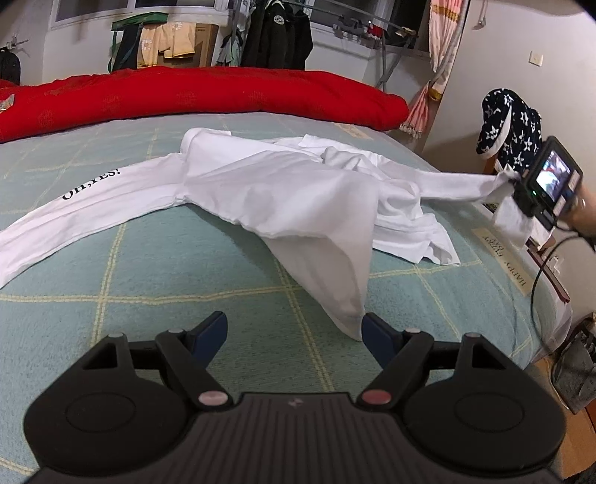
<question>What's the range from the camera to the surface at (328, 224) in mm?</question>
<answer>206</answer>
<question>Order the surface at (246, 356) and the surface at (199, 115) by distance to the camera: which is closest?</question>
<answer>surface at (246, 356)</answer>
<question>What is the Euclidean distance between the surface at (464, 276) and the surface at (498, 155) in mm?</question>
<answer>1071</answer>
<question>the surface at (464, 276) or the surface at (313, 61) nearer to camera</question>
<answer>surface at (464, 276)</answer>
